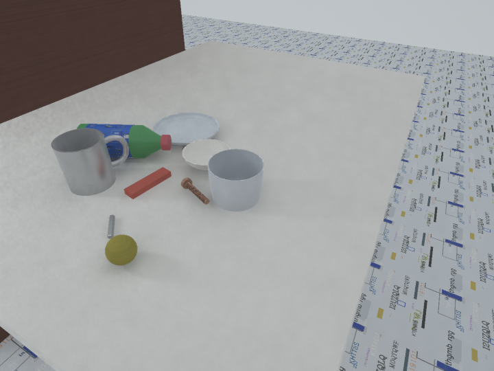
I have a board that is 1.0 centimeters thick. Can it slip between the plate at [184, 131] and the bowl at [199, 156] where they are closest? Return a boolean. True
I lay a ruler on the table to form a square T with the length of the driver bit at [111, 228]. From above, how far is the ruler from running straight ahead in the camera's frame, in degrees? 75
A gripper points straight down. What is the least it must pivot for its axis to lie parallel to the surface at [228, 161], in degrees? 2
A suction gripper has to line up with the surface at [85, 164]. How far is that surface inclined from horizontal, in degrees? 90
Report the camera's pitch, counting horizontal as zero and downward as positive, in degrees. 38
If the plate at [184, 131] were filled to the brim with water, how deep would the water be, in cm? 1.2
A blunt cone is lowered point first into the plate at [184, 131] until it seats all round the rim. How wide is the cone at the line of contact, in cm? 13.6
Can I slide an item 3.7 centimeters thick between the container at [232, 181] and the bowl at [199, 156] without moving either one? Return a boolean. False
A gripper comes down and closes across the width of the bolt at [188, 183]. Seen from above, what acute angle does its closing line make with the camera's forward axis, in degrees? 51
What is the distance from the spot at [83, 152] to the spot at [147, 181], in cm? 10.8
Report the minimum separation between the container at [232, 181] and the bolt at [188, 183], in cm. 0.8
